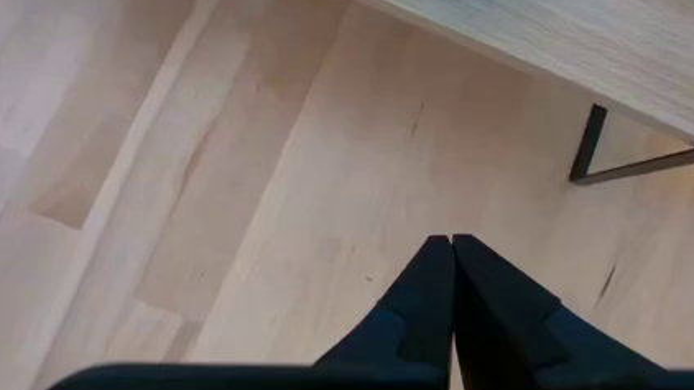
Judging from the image, how far is pixel (380, 320) from pixel (637, 28)? Use cm. A rough figure will do. Number only. -> 21
Judging from the image, how far is pixel (206, 333) from pixel (280, 232)? Use cm. A rough figure will do. Number only. -> 8
Judging from the image, how far is pixel (362, 175) from pixel (318, 69)? Use cm. A rough figure will do. Number only. -> 8
How far into the scene is pixel (206, 333), counting from the camera? Use cm. A rough figure will do. Number only. -> 35
Pixel (362, 175) and pixel (380, 320): which is further from the camera? -> pixel (362, 175)
